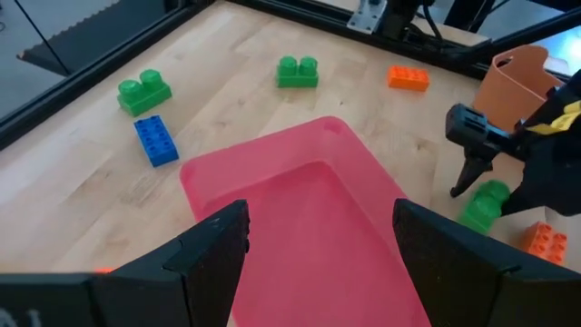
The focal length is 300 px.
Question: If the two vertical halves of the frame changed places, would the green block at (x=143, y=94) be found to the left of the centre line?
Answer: No.

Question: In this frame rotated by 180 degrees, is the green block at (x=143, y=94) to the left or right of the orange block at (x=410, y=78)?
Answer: Right.

